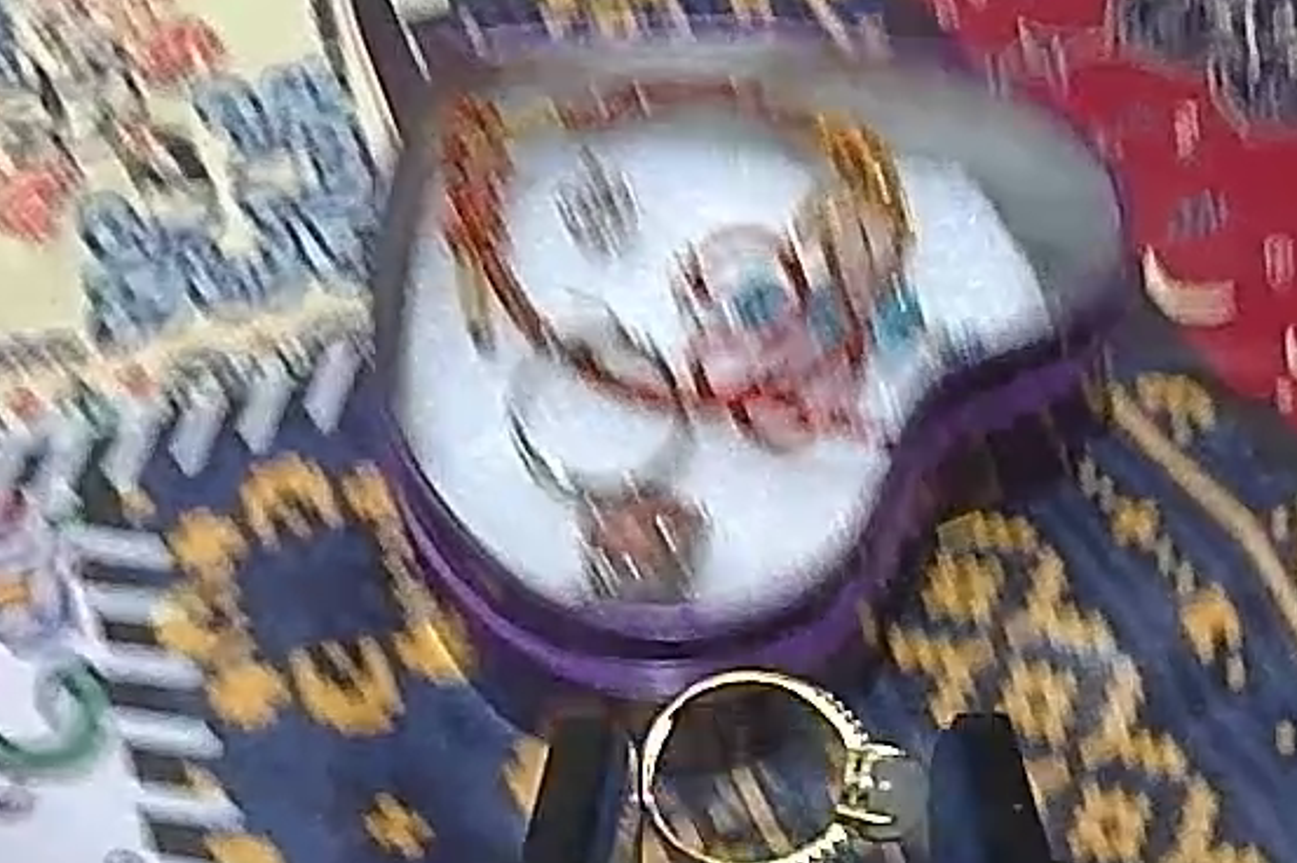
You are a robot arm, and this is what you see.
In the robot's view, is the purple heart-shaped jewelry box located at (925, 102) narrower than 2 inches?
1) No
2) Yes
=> 1
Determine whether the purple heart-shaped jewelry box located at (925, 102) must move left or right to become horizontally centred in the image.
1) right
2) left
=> 2
